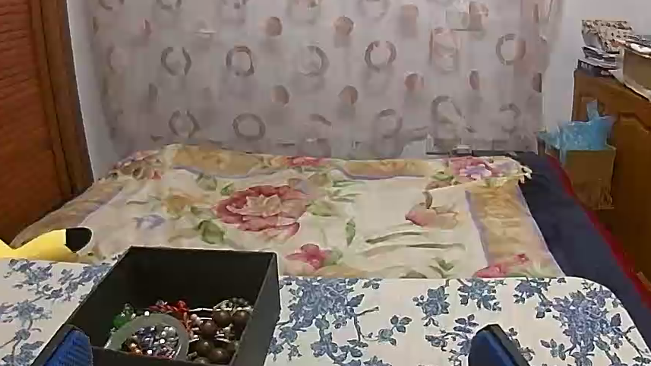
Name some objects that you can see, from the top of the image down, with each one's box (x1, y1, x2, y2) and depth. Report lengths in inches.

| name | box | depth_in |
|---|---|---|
| cardboard box | [539, 139, 615, 210] | 60.9 |
| floral blanket | [14, 144, 561, 278] | 43.2 |

